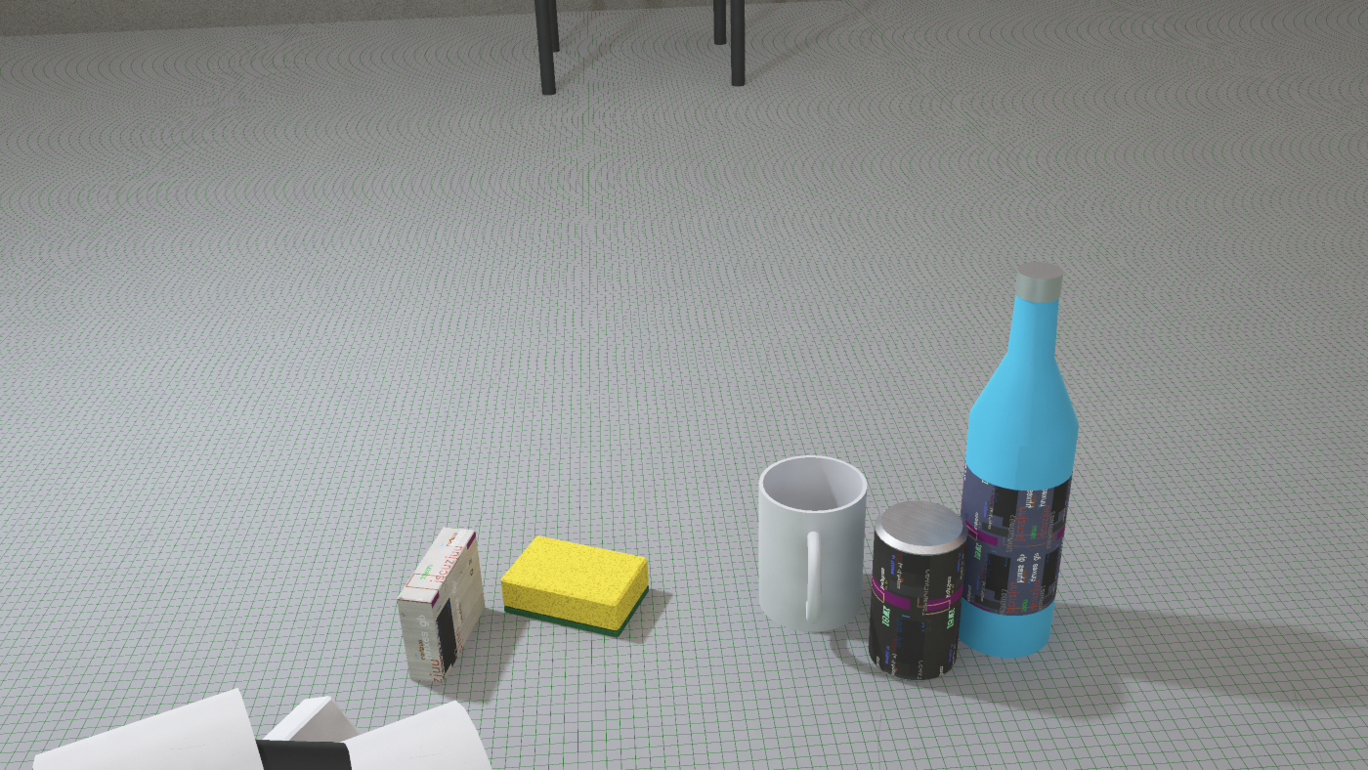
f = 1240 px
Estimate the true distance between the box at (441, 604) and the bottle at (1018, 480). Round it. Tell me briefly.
Around 0.4 metres, point to point.
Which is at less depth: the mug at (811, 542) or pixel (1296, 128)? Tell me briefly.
It's the mug at (811, 542).
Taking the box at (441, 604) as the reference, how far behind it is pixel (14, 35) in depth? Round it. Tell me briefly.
It's 2.2 metres farther away.
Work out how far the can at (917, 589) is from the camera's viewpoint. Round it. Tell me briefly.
0.9 metres, roughly.
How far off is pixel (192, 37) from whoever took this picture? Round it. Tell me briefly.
The camera is 3.1 metres from pixel (192, 37).
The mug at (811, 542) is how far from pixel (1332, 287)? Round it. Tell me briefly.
Around 1.0 metres.
